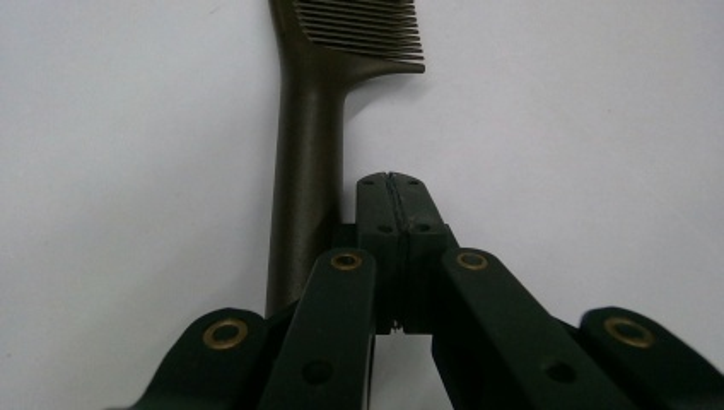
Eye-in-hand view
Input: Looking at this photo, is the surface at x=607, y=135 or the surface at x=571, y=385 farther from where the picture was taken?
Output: The surface at x=607, y=135.
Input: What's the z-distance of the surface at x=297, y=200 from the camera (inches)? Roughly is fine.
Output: 4 inches.
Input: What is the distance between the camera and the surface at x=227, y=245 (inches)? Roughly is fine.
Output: 4 inches.
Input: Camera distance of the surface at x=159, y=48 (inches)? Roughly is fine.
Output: 5 inches.
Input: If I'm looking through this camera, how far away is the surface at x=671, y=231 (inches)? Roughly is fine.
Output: 5 inches.
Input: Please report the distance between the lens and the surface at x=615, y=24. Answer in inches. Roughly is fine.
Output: 6 inches.
